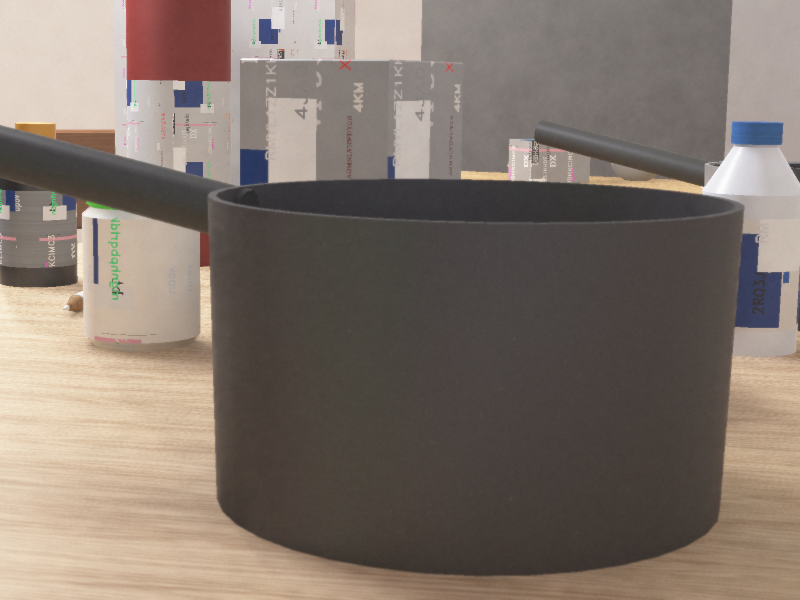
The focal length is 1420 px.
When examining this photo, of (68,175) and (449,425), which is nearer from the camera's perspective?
(449,425)

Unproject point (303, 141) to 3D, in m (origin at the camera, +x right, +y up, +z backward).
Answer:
(-0.050, 0.082, -0.733)

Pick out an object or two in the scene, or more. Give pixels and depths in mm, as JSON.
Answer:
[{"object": "bottle", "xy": [763, 238], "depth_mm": 830}]

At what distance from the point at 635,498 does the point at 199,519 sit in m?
0.16

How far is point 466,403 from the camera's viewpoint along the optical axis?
0.45m

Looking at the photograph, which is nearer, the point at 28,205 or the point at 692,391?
the point at 692,391

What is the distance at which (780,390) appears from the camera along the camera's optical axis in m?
0.75

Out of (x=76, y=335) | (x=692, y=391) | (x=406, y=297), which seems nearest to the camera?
(x=406, y=297)

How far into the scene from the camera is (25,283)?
3.491ft

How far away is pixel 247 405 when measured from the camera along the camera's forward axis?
49.2 centimetres

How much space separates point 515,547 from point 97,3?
397.6cm

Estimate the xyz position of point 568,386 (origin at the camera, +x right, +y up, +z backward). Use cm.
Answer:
(5.4, -2.8, -45.2)

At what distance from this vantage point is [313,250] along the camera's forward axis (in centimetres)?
45.8

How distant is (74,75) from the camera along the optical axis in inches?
165.51

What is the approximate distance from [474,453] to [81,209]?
74.46 inches

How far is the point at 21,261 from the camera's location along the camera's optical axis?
1.06 meters

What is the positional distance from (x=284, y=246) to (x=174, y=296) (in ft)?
1.21

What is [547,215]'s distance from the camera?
0.63 metres
